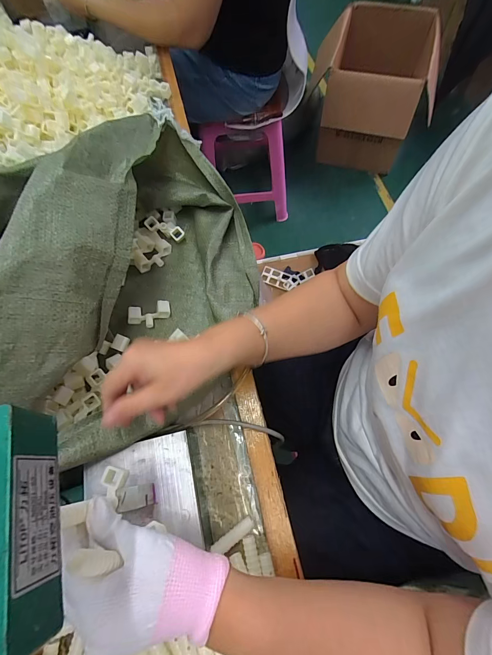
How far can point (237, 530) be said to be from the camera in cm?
35.4

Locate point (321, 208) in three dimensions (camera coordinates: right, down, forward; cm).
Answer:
(34.9, -54.6, 145.3)

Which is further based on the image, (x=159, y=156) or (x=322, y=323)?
(x=159, y=156)

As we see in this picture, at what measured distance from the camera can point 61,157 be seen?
33.9 cm

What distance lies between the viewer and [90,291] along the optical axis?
0.34m

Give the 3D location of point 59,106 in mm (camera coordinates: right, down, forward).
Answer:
(-340, -403, 576)

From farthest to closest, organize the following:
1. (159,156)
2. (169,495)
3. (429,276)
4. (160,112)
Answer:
(159,156) > (160,112) > (169,495) > (429,276)

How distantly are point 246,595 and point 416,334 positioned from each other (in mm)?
238

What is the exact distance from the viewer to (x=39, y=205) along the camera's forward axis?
1.010ft

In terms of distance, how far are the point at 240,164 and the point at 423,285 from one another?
1.56 meters

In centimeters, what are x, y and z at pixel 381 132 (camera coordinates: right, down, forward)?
(55.4, -80.1, 129.5)

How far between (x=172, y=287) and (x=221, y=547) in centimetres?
35.5

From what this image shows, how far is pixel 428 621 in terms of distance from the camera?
25.3cm

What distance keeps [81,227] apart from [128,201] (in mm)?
68

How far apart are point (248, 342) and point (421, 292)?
16.4 cm

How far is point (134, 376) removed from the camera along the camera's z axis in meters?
0.30

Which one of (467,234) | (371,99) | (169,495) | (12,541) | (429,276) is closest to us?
(12,541)

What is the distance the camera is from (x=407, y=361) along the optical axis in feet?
0.85

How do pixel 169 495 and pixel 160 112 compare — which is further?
pixel 160 112

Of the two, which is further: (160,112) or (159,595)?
(160,112)

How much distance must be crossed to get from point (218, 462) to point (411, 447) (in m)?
0.23

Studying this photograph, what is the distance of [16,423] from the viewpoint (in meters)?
0.14

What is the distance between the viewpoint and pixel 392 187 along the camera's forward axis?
4.925 feet
